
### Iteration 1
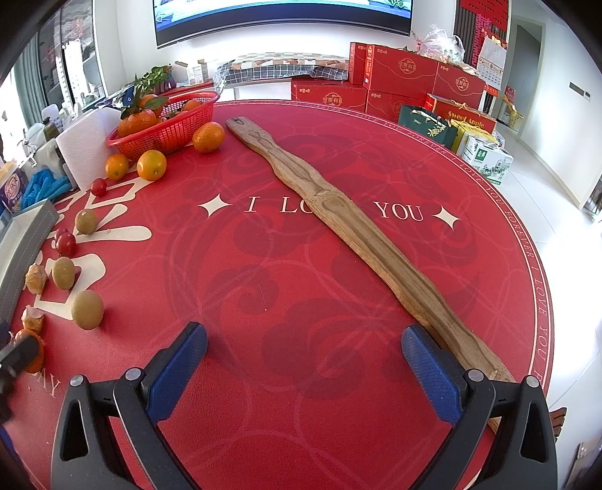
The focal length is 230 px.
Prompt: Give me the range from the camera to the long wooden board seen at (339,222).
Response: ~151mm

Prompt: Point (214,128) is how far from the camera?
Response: ~218mm

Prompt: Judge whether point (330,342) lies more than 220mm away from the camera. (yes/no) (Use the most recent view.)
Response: No


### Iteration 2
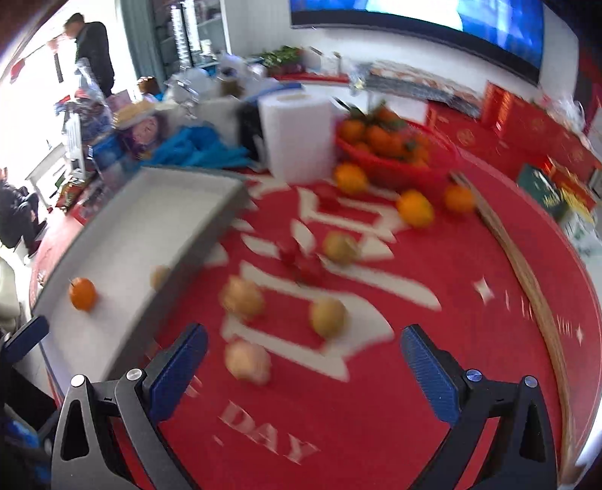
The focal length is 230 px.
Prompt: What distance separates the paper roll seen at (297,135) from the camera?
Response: ~227mm

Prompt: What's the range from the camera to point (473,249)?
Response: ~197mm

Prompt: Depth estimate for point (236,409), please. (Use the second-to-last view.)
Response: ~86mm

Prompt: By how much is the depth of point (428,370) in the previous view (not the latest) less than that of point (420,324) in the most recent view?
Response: 82mm

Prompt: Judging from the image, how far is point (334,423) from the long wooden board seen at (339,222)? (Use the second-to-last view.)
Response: ~117mm

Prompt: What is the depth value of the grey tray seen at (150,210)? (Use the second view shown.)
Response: ~263mm

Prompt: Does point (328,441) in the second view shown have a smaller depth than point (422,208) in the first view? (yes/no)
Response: Yes

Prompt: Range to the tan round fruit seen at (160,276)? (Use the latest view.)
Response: ~169mm

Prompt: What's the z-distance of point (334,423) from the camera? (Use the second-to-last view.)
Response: ~82mm

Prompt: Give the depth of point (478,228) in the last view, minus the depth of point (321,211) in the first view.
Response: 56mm

